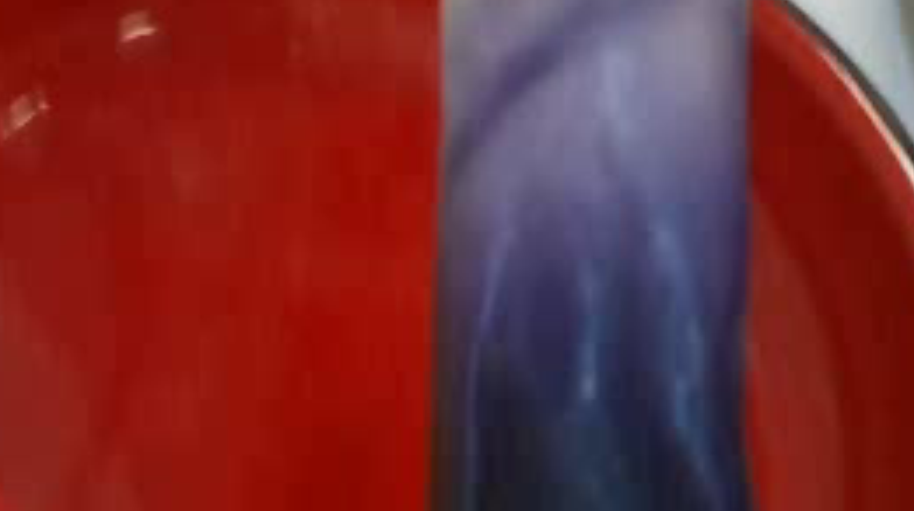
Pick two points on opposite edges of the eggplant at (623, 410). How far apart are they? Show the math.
True size ≈ 2.5 cm
Edges: (435, 416), (740, 407)
Size in pixels = √((740 - 435)² + (416 - 407)²) = 305 px
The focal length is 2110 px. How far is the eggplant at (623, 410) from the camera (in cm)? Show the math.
Distance from the camera = focal length × true size / size in pixels = 2110 × 2.5 / 305 = 17.3 cm
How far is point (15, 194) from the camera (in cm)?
42.0
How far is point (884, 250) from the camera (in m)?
0.354
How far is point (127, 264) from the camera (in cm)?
41.2
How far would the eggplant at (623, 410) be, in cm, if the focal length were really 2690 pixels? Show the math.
Distance from the camera = focal length × true size / size in pixels = 2690 × 2.5 / 305 = 22.0 cm
